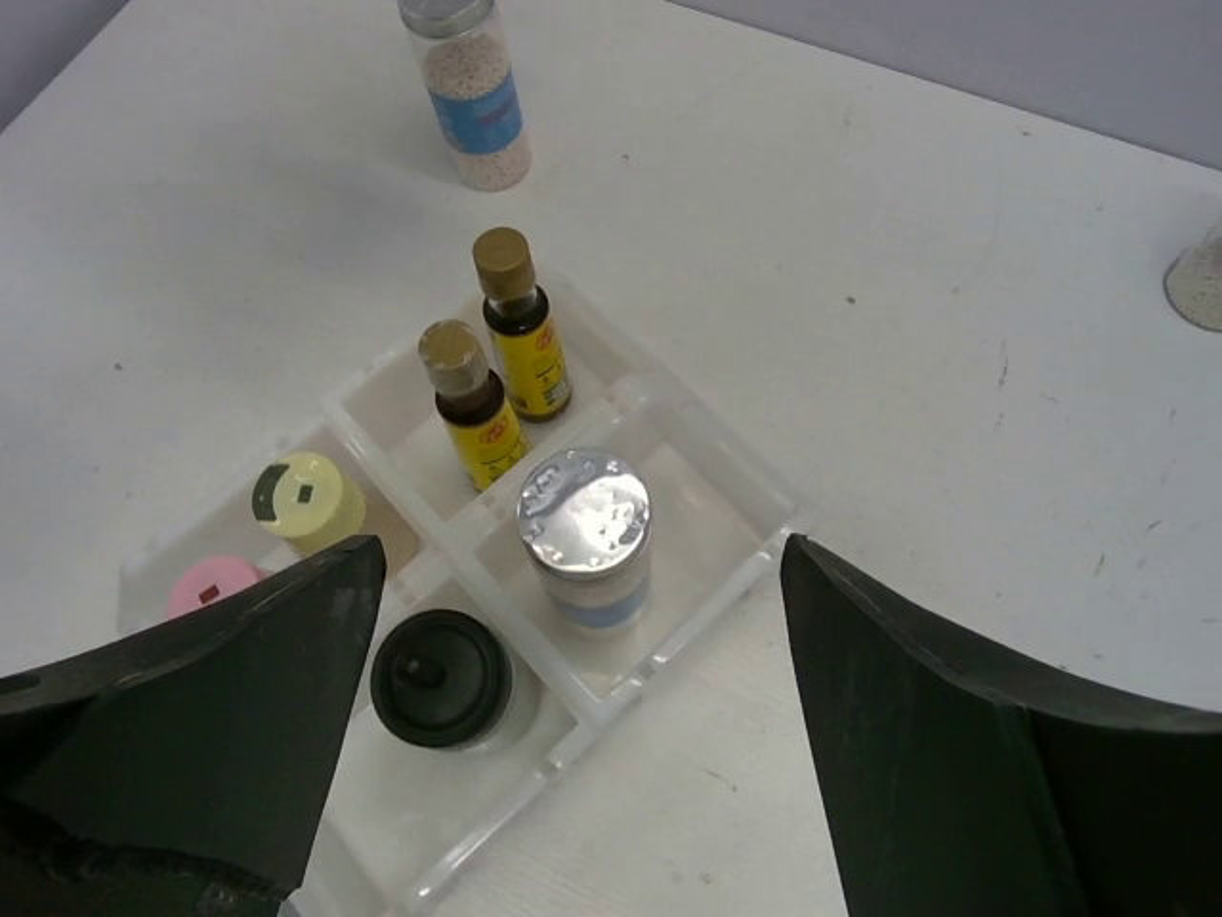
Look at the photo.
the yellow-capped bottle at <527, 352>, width 3.3 centimetres.
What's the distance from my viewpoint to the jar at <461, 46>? 46.4 centimetres.
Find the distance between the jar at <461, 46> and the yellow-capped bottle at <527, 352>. 20.9 centimetres.
